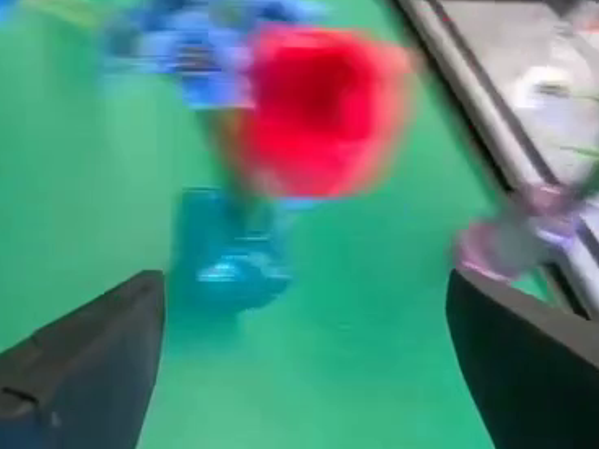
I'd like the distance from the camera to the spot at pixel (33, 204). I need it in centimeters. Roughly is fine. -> Roughly 40 centimeters from the viewpoint.
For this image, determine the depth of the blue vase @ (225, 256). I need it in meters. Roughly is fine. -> Estimated at 0.32 meters.
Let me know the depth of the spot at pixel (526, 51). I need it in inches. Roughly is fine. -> Looks like 97 inches.
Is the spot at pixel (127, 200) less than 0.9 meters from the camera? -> yes
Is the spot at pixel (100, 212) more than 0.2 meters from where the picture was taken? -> yes
